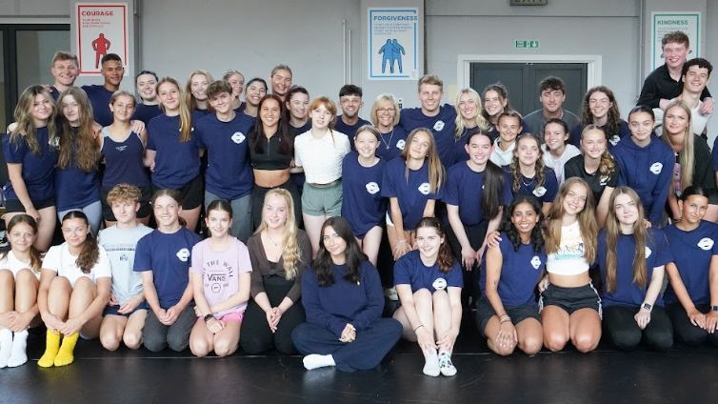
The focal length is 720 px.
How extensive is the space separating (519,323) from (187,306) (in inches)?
81.3

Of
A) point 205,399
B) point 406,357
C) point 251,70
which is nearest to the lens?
point 205,399

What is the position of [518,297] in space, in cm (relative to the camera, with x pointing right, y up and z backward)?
(99, -60, -449)

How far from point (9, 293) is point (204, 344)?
1.25 meters

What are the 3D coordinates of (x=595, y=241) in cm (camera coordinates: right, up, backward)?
(148, -25, -450)

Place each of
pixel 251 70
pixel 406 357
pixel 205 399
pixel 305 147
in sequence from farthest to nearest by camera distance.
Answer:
pixel 251 70 → pixel 305 147 → pixel 406 357 → pixel 205 399

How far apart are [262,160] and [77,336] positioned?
167 cm

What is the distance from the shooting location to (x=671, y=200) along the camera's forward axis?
5.18 m

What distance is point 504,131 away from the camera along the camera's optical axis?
16.3 feet

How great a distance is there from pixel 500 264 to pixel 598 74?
5332 millimetres

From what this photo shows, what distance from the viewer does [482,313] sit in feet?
14.8

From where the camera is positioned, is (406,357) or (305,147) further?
(305,147)

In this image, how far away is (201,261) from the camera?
4.45 metres

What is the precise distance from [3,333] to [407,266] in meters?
2.40

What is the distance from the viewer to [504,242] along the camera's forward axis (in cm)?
450

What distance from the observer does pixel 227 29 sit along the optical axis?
29.3 feet

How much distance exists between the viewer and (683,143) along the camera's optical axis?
507 centimetres

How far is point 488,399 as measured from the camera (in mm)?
3504

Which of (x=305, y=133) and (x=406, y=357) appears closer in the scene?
(x=406, y=357)

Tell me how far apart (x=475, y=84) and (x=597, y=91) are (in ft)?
12.8

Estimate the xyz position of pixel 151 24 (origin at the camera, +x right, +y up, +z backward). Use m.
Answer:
(-2.57, 2.20, -8.92)

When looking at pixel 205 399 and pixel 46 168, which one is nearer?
pixel 205 399

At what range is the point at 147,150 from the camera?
5.13 meters
